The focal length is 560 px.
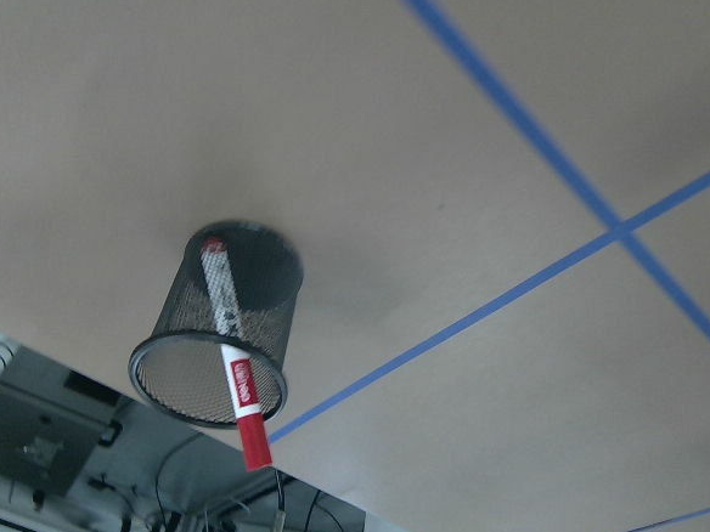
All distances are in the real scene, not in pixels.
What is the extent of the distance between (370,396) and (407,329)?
9.4 cm

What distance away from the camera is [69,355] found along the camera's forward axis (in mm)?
479

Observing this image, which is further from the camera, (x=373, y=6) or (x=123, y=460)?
(x=123, y=460)

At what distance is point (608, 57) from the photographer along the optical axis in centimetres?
28.1

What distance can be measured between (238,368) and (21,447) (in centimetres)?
160.6

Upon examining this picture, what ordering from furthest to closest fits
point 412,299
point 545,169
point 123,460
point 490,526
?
point 123,460, point 490,526, point 412,299, point 545,169

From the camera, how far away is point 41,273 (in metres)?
0.41

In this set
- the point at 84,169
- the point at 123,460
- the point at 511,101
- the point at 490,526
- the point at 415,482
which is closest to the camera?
the point at 511,101

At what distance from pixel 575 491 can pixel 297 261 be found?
0.41 m

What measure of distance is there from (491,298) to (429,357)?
0.264ft

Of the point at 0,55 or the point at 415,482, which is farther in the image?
the point at 415,482

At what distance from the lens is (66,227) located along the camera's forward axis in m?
0.38

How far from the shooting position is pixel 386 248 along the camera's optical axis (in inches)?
14.85

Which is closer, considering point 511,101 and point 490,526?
point 511,101

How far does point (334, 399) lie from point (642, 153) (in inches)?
12.36

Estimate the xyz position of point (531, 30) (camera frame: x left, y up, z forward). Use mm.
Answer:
(-86, 114, 275)

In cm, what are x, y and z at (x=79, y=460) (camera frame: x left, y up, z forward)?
(79.9, -56.7, 162.5)

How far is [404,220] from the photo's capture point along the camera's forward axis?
1.182ft

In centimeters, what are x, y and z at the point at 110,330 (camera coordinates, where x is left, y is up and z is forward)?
(19.8, -5.3, 45.5)

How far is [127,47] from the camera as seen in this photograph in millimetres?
294

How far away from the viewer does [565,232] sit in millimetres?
358

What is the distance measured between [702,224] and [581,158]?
94 mm

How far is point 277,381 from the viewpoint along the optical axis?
319 mm
